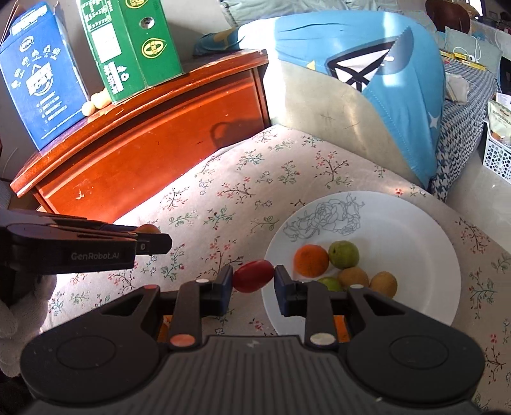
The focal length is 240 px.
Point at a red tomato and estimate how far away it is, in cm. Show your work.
Position in the image: (252, 276)
Edge pixels: (246, 263), (259, 289)
Span in pixels = √((259 - 246)² + (289 - 263)²) = 29 px
Physical span ≈ 1.8 cm
Distance from the camera = focal length · physical span / span in pixels = 240 · 1.8 / 29 = 14.9 cm
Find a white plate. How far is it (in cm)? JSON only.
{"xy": [415, 223], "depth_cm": 22.0}
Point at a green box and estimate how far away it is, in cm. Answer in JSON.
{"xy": [134, 41], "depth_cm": 23.4}
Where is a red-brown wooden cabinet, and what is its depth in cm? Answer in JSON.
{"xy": [143, 140], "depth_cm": 34.4}
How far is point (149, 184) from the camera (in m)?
0.39
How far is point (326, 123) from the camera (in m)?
0.35
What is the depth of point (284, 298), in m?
0.10
